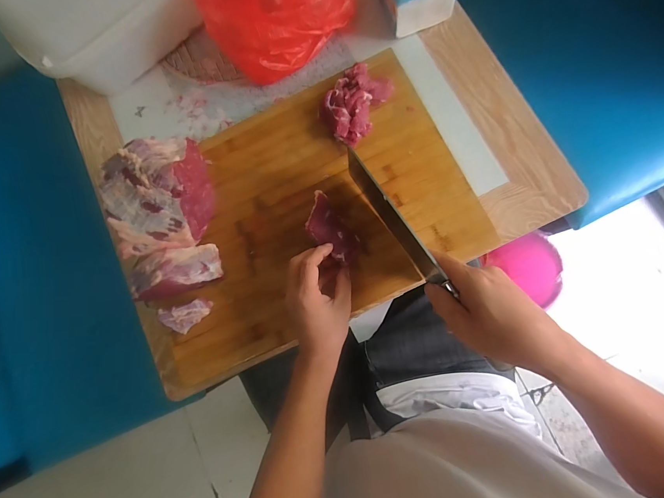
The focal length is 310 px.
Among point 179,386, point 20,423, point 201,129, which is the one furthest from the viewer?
point 20,423

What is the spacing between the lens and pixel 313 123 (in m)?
0.480

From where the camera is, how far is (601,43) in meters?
1.024

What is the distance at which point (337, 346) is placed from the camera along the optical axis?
1.229 ft

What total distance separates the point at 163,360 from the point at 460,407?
17.97 inches

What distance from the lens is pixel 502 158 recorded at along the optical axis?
467 millimetres

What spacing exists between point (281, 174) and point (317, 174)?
58 mm

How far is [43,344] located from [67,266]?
290mm

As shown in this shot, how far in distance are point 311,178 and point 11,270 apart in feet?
3.839

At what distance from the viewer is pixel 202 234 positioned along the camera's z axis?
1.491 feet

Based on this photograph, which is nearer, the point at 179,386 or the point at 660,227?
the point at 179,386

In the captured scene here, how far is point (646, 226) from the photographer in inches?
45.39

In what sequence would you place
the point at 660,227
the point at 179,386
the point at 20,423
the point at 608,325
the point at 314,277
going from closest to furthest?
1. the point at 314,277
2. the point at 179,386
3. the point at 20,423
4. the point at 660,227
5. the point at 608,325

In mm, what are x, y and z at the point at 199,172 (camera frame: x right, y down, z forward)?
(-199, -115, 462)

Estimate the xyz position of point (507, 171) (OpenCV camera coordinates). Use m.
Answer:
(0.266, -0.117, 0.466)

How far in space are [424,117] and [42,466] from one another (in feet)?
5.128

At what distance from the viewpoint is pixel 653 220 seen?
3.720 ft

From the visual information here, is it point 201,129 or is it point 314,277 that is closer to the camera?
point 314,277

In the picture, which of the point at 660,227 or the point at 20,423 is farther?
the point at 660,227

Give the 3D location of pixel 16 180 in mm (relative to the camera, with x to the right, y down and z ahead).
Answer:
(-1080, -236, 1056)

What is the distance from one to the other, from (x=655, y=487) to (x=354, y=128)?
49.4 cm

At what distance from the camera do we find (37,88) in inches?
44.60

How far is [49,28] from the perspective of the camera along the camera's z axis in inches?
17.32
